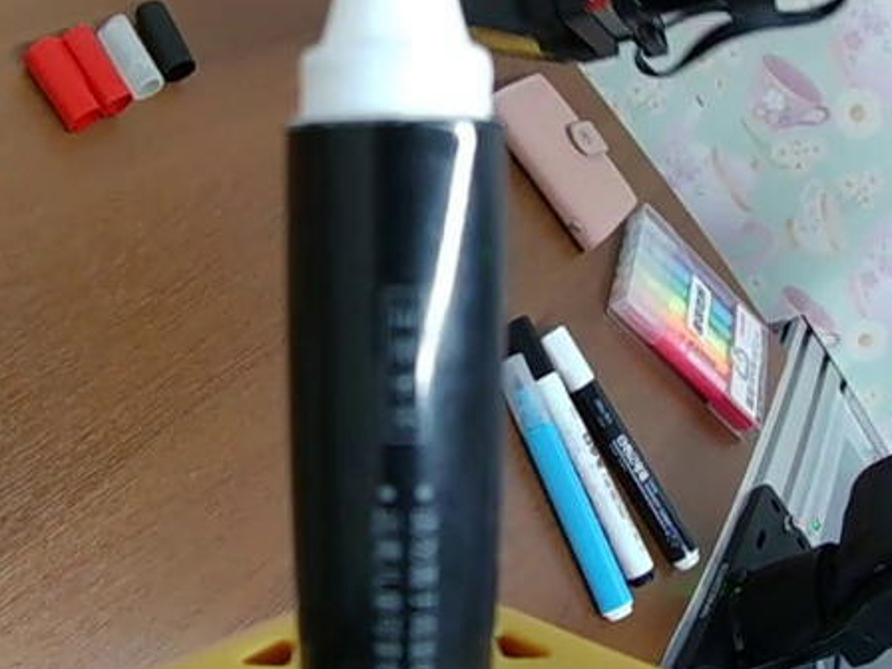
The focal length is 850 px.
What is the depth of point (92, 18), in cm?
34.5
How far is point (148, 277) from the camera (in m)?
0.299
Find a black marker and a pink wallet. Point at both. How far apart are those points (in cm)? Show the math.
Black marker: pixel (606, 425), depth ≈ 39.2 cm
Pink wallet: pixel (556, 146), depth ≈ 49.0 cm
Offset in the image plane ≈ 14.2 cm
Depth offset = 49.0 - 39.2 = 9.8 cm
Distance = √(offset in the image plane² + depth offset²) = √(14.2² + 9.8²) = 17.3 cm
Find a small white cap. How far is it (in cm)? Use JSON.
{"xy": [120, 42], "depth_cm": 33.2}
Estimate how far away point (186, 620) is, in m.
0.238
